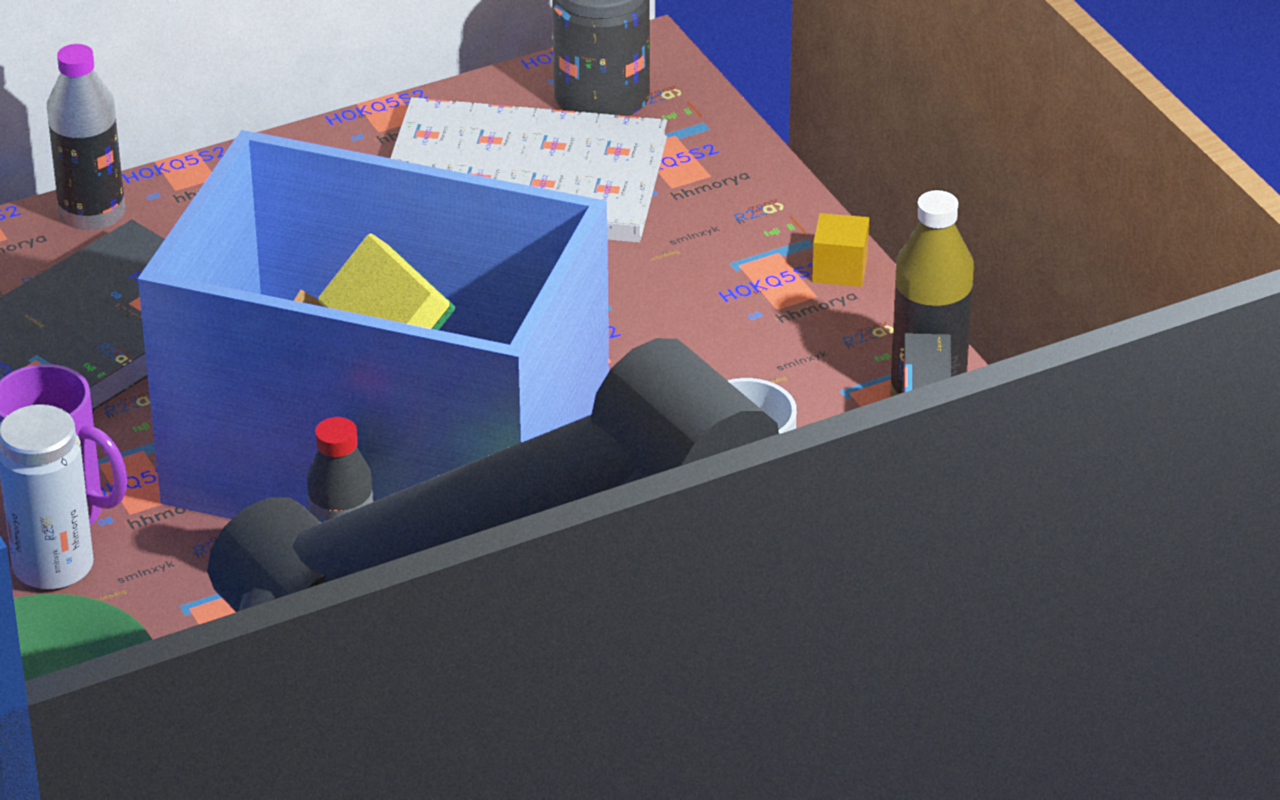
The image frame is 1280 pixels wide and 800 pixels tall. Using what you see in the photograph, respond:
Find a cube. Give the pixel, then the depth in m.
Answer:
[840, 250], 3.403 m

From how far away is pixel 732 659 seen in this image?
260.9 centimetres

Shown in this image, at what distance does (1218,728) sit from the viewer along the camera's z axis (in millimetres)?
2886

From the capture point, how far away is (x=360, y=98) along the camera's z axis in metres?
3.69

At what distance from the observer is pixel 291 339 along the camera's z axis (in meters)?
3.06

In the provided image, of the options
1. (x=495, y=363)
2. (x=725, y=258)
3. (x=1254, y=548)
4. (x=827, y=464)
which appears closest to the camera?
(x=827, y=464)

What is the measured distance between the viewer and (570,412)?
124.70 inches

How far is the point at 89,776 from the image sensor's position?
2408 mm

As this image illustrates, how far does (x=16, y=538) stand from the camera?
310.7 centimetres

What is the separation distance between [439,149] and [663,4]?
57.03 inches

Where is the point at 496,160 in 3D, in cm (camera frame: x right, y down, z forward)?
(-12.2, -20.4, 353.3)

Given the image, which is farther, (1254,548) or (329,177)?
(329,177)

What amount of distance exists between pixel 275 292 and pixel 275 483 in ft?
0.68

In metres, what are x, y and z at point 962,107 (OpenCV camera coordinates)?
(0.277, -0.251, 3.557)

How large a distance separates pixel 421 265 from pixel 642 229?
307 mm

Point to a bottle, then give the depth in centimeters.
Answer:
(84,143), 343.2 centimeters

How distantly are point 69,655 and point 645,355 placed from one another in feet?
1.94

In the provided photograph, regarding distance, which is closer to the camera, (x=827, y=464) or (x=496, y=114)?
(x=827, y=464)

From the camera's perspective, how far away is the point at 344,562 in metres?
2.86
